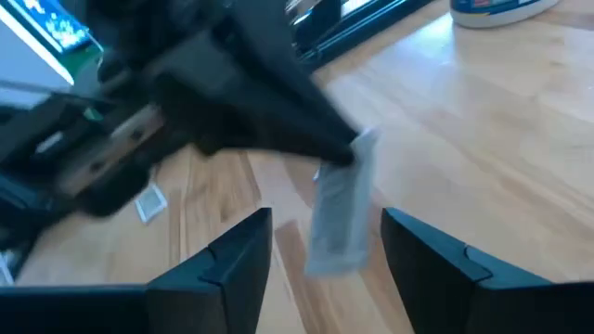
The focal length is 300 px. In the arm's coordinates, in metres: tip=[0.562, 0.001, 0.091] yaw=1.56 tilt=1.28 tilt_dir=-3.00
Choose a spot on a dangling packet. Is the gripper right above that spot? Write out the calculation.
Dangling packet: pixel (339, 209)
Going straight down, the gripper lands at: (333, 222)
Error right in the image ≈ 0.004 m
Error up in the image ≈ 0.004 m
Image right, in the arm's axes = (cos(yaw), sin(yaw)) = (cos(1.56), sin(1.56)) = (0.011, 1.000)
Image up, in the arm's axes = (-sin(yaw), cos(yaw)) = (-1.000, 0.011)
Move = error right × image right + error up × image up = 0.004 × (0.011, 1.000) + 0.004 × (-1.000, 0.011) = (-0.004, 0.004) m
Target = tip + move = (0.562, 0.001) + (-0.004, 0.004) = (0.558, 0.005) m
Distance to move = √((-0.004)² + 0.004²) = 0.006 m
Lined up (within 0.02 m)? 0.006 < 0.02, so yes
